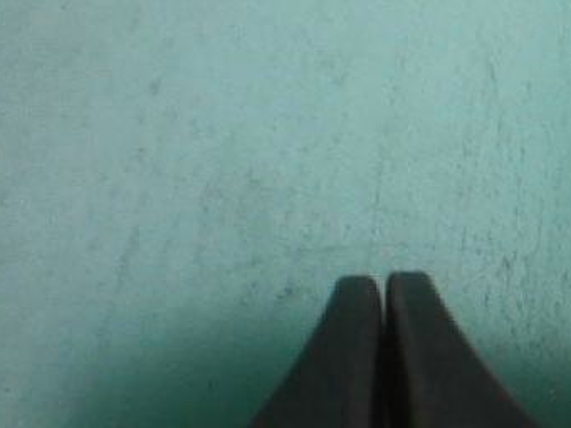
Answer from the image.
Operator: how far is the spot at pixel x=214, y=247 from the spot at x=264, y=9 in real life
Robot: 8.5 centimetres.
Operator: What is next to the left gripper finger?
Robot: The right gripper finger is right next to it.
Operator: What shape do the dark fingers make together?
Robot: They narrow toward flat tips, like a wedge with its top cut off.
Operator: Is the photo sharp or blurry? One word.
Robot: Blurry
Operator: Distance of the spot at x=264, y=9 from the lens?
Robot: 28.7 centimetres.
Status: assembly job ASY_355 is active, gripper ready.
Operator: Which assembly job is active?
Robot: ASY_355
